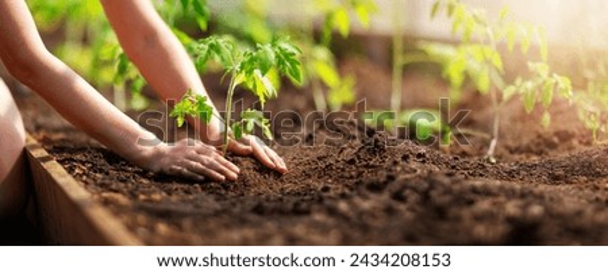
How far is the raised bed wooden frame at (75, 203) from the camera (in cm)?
187.3
